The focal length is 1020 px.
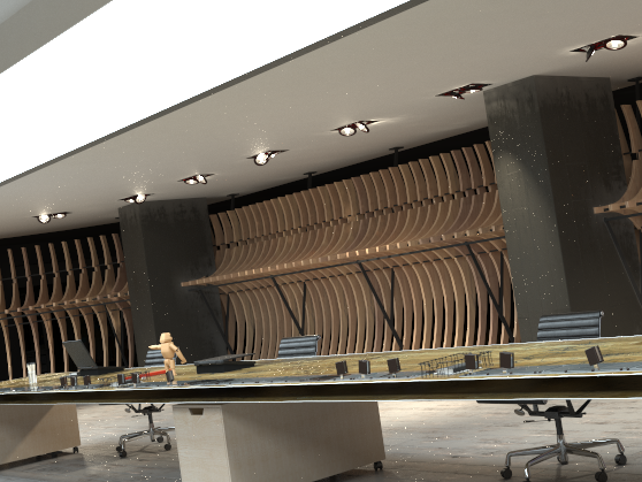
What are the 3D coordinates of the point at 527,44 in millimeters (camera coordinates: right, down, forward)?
(1544, -1475, 7499)

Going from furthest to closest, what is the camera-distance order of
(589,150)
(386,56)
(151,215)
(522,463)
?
(151,215)
(589,150)
(386,56)
(522,463)

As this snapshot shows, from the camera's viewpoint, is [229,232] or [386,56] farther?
[229,232]

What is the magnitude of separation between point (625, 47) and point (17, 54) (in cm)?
498

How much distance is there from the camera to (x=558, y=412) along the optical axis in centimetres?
545

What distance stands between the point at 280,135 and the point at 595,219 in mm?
3285

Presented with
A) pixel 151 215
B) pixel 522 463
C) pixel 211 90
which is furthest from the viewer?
pixel 151 215

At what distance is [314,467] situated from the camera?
6220 mm

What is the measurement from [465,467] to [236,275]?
8224 mm

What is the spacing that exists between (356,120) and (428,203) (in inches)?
93.6

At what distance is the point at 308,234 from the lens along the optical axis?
45.9 ft

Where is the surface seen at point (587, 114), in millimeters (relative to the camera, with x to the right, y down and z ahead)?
(2457, -1169, 9216)

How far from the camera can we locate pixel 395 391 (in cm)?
485

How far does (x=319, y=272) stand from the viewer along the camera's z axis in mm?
13541

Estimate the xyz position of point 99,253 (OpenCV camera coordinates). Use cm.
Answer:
(-461, 25, 2197)

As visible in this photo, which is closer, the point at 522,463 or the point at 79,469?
the point at 522,463

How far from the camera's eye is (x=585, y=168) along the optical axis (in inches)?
358

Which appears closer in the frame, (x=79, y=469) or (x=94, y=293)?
(x=79, y=469)

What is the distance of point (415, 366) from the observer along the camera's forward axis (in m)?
5.05

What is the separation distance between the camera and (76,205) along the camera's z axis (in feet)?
46.7

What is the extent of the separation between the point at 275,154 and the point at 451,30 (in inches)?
200

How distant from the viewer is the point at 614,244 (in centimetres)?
922

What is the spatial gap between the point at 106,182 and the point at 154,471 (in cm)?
501
